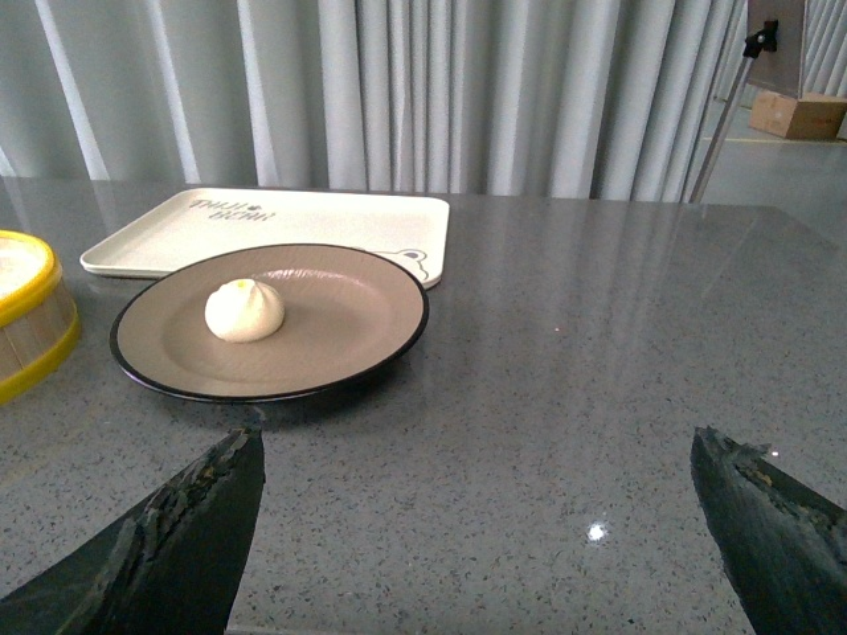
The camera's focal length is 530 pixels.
**If an object at the centre and the steamer basket at [40, 320] were listed from right to left, would the steamer basket at [40, 320] be listed before or after the centre object?**
after

**Ignoring the half of the frame that the steamer basket at [40, 320] is in, which half remains to look at, right or left?**
right

